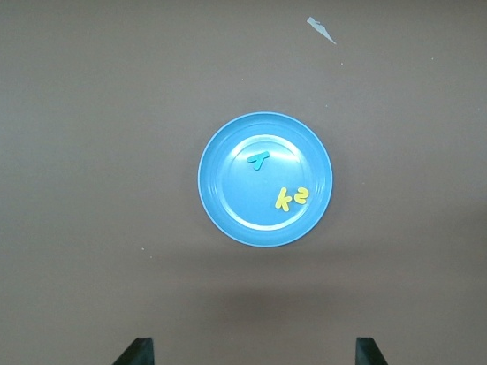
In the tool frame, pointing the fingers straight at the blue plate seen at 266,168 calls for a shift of 0.007 meters to the left and 0.103 meters up.
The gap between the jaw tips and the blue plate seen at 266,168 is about 0.380 meters.
